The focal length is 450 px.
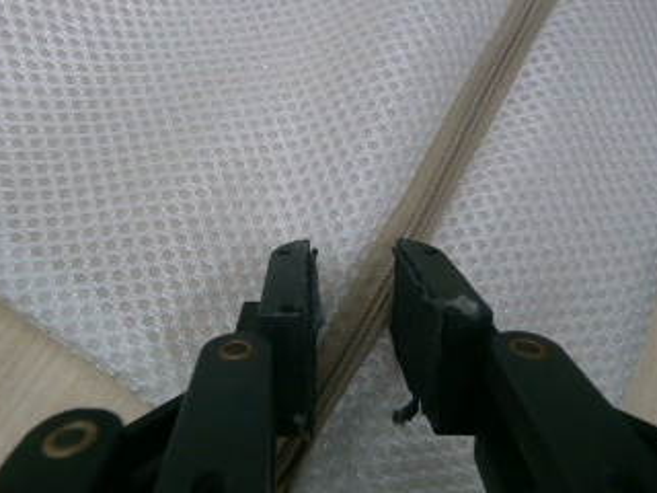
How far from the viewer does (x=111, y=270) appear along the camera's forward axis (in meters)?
0.093

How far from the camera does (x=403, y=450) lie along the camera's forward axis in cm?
9.2

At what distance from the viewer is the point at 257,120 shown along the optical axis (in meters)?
0.118

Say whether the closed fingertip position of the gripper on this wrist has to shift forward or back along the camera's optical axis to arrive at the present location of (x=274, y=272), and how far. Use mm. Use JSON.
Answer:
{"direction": "back", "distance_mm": 27}

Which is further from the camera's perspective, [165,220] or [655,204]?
[655,204]

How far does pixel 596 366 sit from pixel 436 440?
4.2cm

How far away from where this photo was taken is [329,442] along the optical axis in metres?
0.090

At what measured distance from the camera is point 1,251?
0.296 feet

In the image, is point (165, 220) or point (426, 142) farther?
point (426, 142)

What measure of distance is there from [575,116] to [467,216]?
0.215 feet

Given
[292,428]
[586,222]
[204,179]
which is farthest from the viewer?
[586,222]

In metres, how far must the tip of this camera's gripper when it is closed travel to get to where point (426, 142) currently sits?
0.040

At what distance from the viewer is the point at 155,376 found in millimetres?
88

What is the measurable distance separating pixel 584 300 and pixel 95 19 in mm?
161

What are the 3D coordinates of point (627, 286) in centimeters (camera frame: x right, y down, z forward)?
(8.7, 1.2, 13.1)

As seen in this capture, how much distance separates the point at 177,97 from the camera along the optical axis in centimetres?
11.5

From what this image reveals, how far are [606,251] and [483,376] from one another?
0.084 meters

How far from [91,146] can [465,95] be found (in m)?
0.101

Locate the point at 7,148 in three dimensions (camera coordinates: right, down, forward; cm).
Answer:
(-7.1, -2.2, 9.6)

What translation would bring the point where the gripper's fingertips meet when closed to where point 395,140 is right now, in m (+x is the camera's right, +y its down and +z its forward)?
(0.010, -0.035, 0.002)

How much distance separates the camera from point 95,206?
9.6cm

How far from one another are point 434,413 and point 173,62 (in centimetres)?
10.9

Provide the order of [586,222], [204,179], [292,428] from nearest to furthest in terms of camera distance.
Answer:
[292,428], [204,179], [586,222]

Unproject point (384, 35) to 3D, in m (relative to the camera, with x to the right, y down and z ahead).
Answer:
(0.017, -0.062, 0.132)

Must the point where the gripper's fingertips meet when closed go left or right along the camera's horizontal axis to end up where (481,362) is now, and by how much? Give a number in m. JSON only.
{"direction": "right", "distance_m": 0.019}

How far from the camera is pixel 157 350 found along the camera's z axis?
0.295 feet

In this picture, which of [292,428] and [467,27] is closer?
[292,428]
